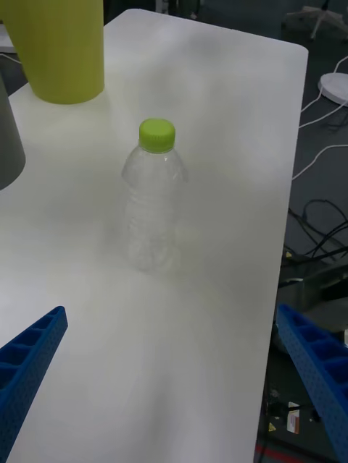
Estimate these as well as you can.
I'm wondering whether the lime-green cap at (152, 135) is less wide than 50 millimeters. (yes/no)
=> Yes
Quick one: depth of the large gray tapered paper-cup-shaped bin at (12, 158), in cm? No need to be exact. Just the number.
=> 45
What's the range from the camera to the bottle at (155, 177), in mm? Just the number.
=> 255
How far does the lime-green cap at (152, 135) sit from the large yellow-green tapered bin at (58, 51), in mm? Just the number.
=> 418
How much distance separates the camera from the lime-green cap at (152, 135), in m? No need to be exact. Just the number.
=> 0.23
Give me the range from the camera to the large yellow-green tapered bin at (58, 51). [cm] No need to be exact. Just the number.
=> 51
